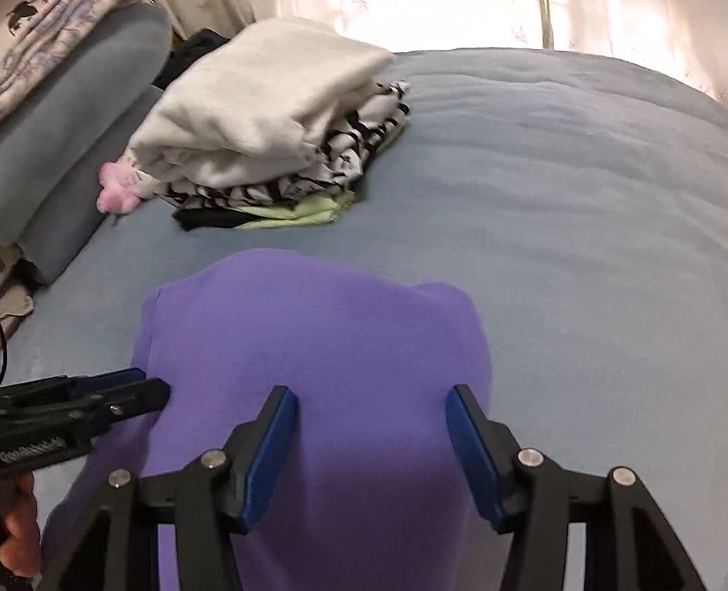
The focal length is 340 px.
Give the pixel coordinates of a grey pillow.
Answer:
(66,146)

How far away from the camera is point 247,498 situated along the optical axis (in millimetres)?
64

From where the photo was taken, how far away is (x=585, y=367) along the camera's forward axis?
0.575ft

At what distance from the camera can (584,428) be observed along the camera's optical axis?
0.152 m

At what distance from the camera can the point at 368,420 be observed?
118 mm

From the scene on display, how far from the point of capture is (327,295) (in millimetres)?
156

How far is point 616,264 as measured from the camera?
0.716 feet

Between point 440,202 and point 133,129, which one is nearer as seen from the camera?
point 440,202

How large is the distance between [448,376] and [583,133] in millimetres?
434

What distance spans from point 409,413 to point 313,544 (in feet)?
0.200

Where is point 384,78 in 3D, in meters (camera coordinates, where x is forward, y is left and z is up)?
(0.646, -0.043, 0.493)

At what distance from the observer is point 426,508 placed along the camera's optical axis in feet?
0.316

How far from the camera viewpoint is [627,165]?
296 millimetres

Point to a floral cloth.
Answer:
(27, 63)

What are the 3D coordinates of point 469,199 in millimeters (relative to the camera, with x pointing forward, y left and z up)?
(308, -102, 94)

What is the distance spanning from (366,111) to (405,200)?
5.07 inches

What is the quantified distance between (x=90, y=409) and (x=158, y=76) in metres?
1.134

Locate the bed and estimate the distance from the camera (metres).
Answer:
(590,256), 0.229 metres

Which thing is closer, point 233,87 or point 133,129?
point 233,87
